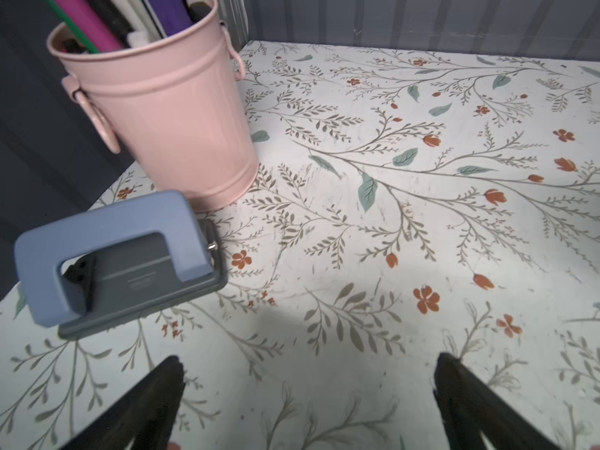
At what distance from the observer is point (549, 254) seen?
0.165 meters

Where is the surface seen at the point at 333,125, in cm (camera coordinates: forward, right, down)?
(26.1, 3.5, -9.6)

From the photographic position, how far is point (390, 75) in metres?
0.305

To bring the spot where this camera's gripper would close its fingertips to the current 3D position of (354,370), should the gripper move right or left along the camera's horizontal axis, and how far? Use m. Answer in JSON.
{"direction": "right", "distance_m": 0.029}

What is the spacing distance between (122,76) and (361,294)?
0.176 meters

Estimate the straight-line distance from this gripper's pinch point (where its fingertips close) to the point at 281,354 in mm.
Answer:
57

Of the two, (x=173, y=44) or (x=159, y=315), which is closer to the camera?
(x=173, y=44)

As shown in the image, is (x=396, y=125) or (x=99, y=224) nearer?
(x=99, y=224)

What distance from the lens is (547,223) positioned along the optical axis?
17.7 cm

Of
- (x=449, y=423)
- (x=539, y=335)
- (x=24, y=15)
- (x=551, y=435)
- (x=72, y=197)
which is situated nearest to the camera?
(x=449, y=423)

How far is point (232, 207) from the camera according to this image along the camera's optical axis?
212 millimetres

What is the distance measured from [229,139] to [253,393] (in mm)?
152

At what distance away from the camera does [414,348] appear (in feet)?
0.466

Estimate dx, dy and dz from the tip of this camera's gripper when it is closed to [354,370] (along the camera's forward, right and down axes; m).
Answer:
(0.044, 0.029, 0.025)

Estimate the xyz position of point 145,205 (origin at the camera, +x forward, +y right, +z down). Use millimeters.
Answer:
(151, -92, -11)

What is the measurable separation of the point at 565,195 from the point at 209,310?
27.3 cm

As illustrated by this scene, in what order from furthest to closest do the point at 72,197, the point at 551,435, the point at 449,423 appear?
the point at 72,197 → the point at 551,435 → the point at 449,423

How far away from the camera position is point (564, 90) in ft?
0.847

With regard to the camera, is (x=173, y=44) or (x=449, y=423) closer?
(x=449, y=423)

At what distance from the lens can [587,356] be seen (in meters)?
0.132

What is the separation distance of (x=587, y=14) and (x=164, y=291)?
517mm

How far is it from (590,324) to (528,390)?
5.6 centimetres

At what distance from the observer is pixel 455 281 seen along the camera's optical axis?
0.527 feet

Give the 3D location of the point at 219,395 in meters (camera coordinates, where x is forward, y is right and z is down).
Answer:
(0.139, -0.044, 0.088)

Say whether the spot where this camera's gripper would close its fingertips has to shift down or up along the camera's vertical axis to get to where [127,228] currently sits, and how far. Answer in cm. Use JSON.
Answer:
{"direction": "up", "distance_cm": 4.9}

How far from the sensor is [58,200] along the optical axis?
266 millimetres

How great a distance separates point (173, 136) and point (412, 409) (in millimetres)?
200
